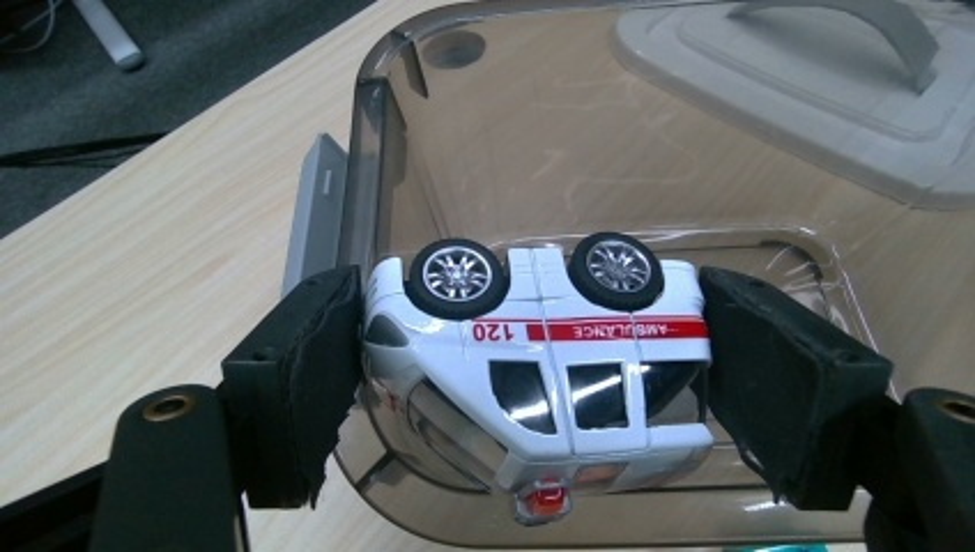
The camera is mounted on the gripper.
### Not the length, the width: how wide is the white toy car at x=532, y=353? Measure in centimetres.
5.7 cm

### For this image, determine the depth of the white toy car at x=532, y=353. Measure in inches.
3.3 in

